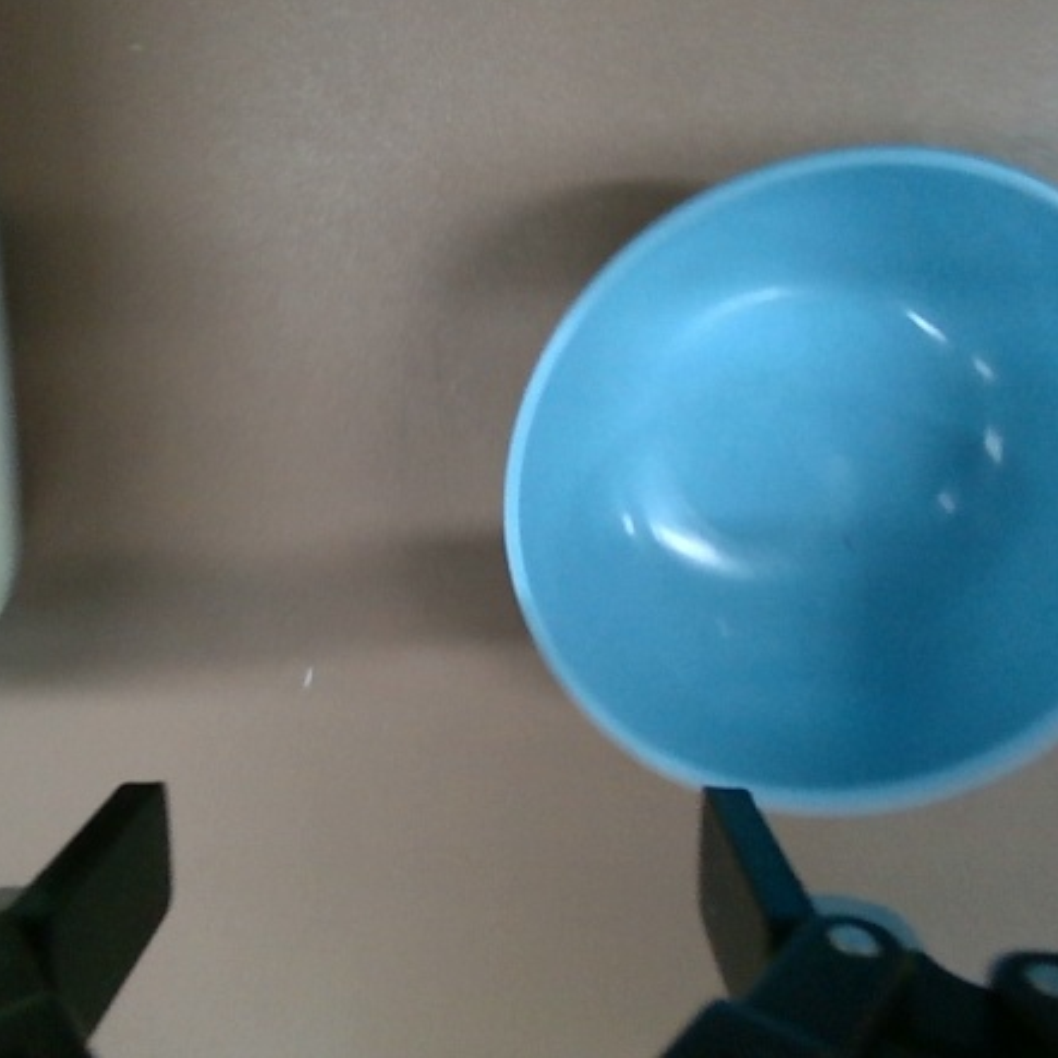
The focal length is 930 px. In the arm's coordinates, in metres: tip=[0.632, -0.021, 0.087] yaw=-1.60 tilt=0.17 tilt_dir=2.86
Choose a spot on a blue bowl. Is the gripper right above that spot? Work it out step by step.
Blue bowl: at (860, 471)
Where the gripper would land: (467, 638)
Error right in the image ≈ 0.096 m
Error up in the image ≈ 0.049 m
Image right, in the arm's axes = (cos(yaw), sin(yaw)) = (cos(-1.60), sin(-1.60)) = (-0.029, -1.000)
Image up, in the arm's axes = (-sin(yaw), cos(yaw)) = (1.000, -0.029)
Move = error right * image right + error up * image up = 0.096 * (-0.029, -1.000) + 0.049 * (1.000, -0.029) = (0.046, -0.097) m
Goal = tip + move = (0.632, -0.021) + (0.046, -0.097) = (0.678, -0.118) m
Distance to move = sqrt(0.046^2 + (-0.097)^2) = 0.107 m
Lined up (within 0.02 m)? 0.107 >= 0.02, so no
